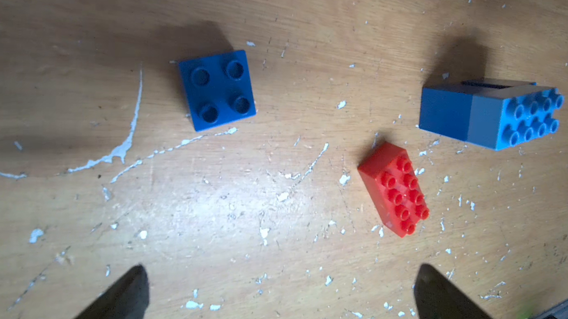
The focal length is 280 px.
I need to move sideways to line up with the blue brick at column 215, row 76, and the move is 2.8 cm left.
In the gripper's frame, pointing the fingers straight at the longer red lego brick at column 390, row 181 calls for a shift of 8.4 cm right and 3.8 cm down.
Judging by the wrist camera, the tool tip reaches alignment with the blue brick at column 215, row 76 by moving up.
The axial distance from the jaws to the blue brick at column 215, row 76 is 6.3 cm.
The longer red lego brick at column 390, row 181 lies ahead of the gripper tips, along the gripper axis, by 9.7 cm.
